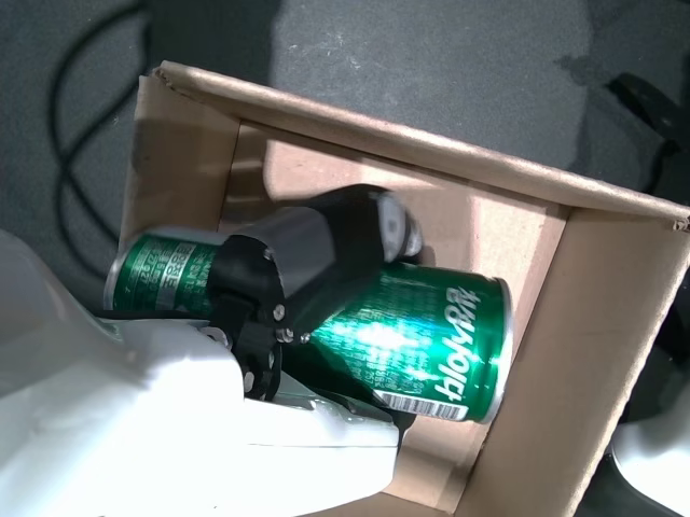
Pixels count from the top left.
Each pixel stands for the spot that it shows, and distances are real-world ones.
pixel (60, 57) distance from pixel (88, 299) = 14.1 centimetres
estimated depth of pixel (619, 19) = 21.0 centimetres
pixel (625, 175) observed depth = 22.5 centimetres
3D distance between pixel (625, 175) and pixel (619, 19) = 7.7 centimetres
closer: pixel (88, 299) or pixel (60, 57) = pixel (60, 57)
